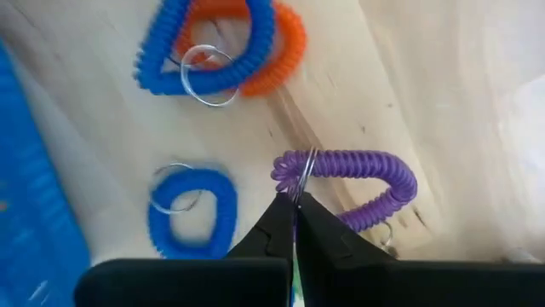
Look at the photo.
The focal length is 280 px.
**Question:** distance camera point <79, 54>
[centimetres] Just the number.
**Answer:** 11.8

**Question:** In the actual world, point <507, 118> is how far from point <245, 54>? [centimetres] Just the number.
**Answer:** 13.2

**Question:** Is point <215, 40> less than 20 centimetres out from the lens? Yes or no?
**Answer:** yes

